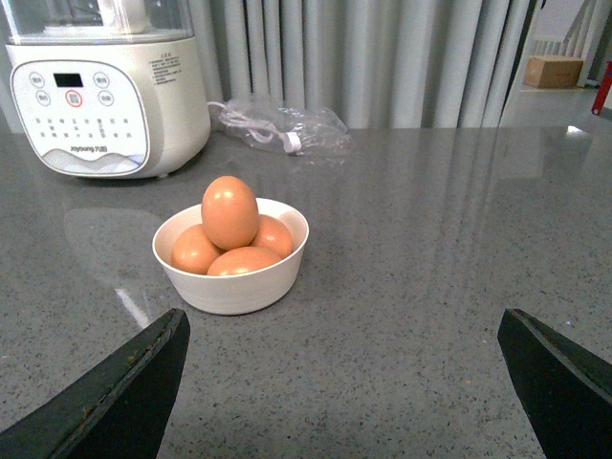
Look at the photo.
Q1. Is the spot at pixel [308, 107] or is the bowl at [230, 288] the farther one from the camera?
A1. The spot at pixel [308, 107]

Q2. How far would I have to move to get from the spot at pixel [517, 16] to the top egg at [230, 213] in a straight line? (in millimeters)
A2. 623 millimeters

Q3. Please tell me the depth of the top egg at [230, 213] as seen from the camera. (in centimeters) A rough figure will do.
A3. 27 centimeters

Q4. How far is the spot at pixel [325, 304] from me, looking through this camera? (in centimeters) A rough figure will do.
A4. 29 centimeters

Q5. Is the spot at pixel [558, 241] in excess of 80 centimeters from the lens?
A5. No

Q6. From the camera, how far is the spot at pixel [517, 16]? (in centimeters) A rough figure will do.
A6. 61 centimeters

